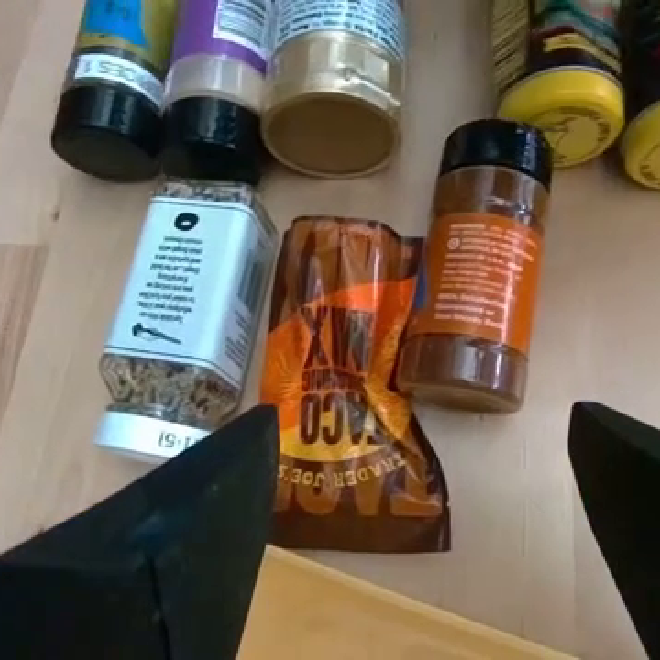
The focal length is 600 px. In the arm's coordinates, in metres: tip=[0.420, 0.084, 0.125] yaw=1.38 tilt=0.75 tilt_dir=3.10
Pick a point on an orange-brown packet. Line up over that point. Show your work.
Orange-brown packet: pixel (362, 501)
Going straight down, the gripper lands at: (442, 497)
Error right in the image ≈ -0.028 m
Error up in the image ≈ -0.001 m
Image right, in the arm's axes = (cos(yaw), sin(yaw)) = (cos(1.38), sin(1.38)) = (0.190, 0.982)
Image up, in the arm's axes = (-sin(yaw), cos(yaw)) = (-0.982, 0.190)
Move = error right · image right + error up · image up = -0.028 · (0.190, 0.982) + (-0.001) · (-0.982, 0.190) = (-0.004, -0.028) m
Goal = tip + move = (0.420, 0.084) + (-0.004, -0.028) = (0.416, 0.056) m
Distance to move = √((-0.004)² + (-0.028)²) = 0.028 m
Lined up before the move (within 0.02 m)? 0.028 ≥ 0.02, so no
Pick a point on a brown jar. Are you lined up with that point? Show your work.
Brown jar: pixel (464, 351)
Going straight down, the gripper lands at: (442, 497)
Error right in the image ≈ 0.010 m
Error up in the image ≈ 0.045 m
Image right, in the arm's axes = (cos(yaw), sin(yaw)) = (cos(1.38), sin(1.38)) = (0.190, 0.982)
Image up, in the arm's axes = (-sin(yaw), cos(yaw)) = (-0.982, 0.190)
Move = error right · image right + error up · image up = 0.010 · (0.190, 0.982) + 0.045 · (-0.982, 0.190) = (-0.042, 0.018) m
Goal = tip + move = (0.420, 0.084) + (-0.042, 0.018) = (0.378, 0.102) m
Distance to move = √((-0.042)² + 0.018²) = 0.046 m
Lined up (within 0.02 m)? 0.046 ≥ 0.02, so no
